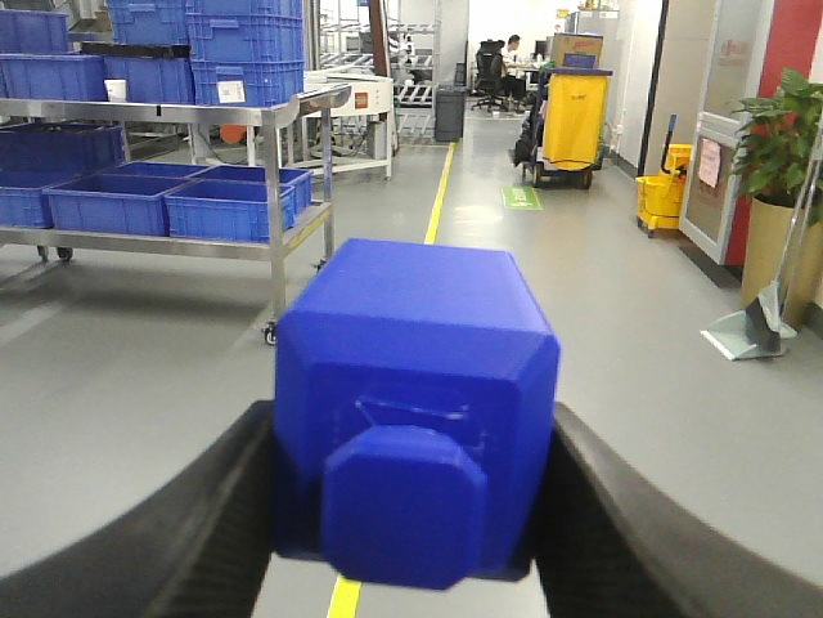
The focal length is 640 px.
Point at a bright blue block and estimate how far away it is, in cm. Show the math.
Pixel: (418, 374)
Endpoints: (274, 403), (554, 428)
Span in the image = sqrt((554 - 274)^2 + (428 - 403)^2) = 281 px
Real span ≈ 4.7 cm
Depth = focal length * real span / span in the image = 640 * 4.7 / 281 = 10.7 cm
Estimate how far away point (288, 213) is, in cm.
254.4
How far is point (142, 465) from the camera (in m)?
1.76
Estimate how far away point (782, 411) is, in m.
2.11
